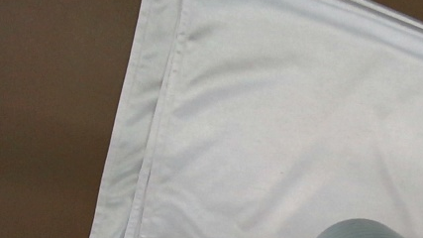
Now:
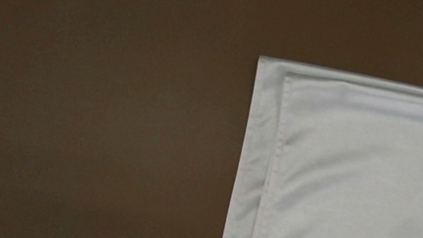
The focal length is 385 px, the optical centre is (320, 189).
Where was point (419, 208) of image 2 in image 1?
[334, 127]
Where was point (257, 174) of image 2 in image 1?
[153, 72]
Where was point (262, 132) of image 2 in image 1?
[159, 20]
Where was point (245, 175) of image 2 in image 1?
[137, 72]
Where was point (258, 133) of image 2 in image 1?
[154, 21]
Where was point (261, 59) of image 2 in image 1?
out of view
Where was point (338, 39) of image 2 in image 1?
out of view
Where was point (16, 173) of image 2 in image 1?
out of view
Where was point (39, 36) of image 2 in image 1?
out of view
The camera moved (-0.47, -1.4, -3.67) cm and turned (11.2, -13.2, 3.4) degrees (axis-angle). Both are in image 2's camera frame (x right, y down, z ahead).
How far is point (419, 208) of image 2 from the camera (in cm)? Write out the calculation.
Same point in image 1: (334, 127)
Lens distortion: small
Without the rotation = (334, 127) rotated by (-11.2, 13.2, -3.4) degrees = (423, 199)
Parallax in y = 199 − 208 = -9 px, too small to triangulate
Depth ≈ 54.4 cm
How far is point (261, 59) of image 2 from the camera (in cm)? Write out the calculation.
Same point in image 1: out of view, so can't triangulate
Depth ≈ 54.0 cm
